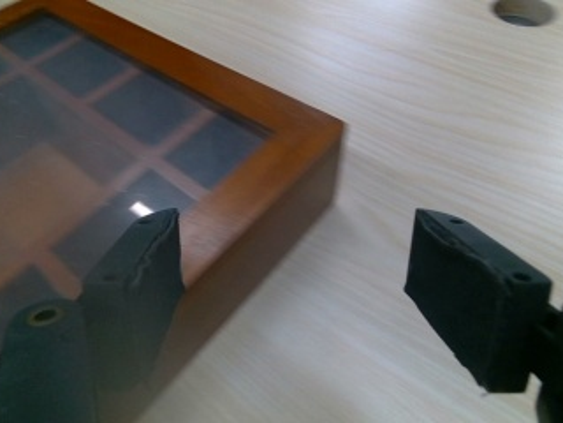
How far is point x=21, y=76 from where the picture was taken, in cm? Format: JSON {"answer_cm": 23.4}
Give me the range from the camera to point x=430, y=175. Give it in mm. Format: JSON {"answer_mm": 238}
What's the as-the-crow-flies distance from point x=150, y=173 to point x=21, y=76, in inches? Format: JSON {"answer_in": 5.2}
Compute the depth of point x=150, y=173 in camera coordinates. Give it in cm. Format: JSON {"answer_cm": 18.5}
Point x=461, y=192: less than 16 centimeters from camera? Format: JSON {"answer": false}
